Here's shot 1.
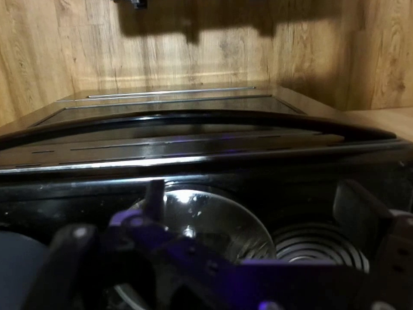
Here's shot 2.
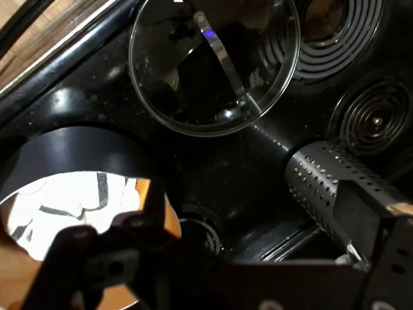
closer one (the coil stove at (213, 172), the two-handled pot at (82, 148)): The two-handled pot.
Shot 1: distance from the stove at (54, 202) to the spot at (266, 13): 120.8 centimeters.
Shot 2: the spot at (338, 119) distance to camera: 56.4 centimeters.
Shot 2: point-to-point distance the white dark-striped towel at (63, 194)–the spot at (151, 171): 11.5 centimeters.
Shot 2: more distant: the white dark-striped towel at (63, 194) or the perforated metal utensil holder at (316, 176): The perforated metal utensil holder.
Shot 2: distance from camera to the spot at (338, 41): 47.7 centimeters.
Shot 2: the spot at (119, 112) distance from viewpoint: 43.2 centimeters.
